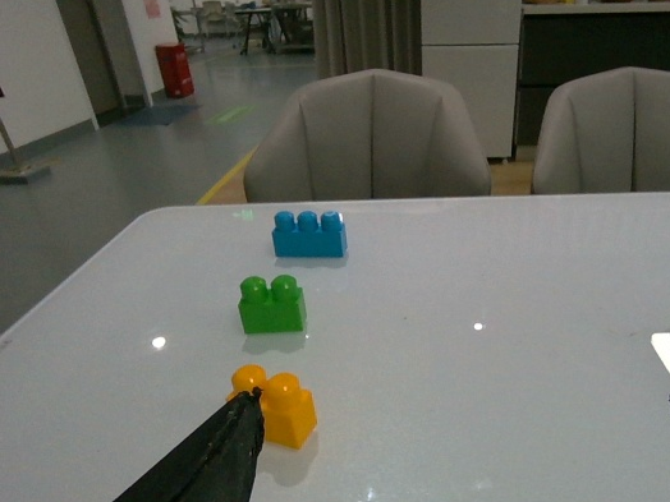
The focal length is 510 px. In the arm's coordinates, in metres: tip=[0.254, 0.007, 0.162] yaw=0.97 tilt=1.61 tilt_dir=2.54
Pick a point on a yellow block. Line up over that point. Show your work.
Yellow block: pixel (275, 403)
Where the gripper would land: below the picture
Gap right in the picture ≈ -0.106 m
Gap up in the picture ≈ 0.228 m
Picture right, in the arm's axes = (cos(yaw), sin(yaw)) = (cos(0.97), sin(0.97)) = (0.565, 0.825)
Picture up, in the arm's axes = (-sin(yaw), cos(yaw)) = (-0.825, 0.565)
Move = gap right · picture right + gap up · picture up = -0.106 · (0.565, 0.825) + 0.228 · (-0.825, 0.565) = (-0.248, 0.041) m
Target = tip + move = (0.254, 0.007) + (-0.248, 0.041) = (0.006, 0.048) m
Distance to move = √((-0.248)² + 0.041²) = 0.251 m
Lined up before moving (within 0.02 m)? 0.251 ≥ 0.02, so no
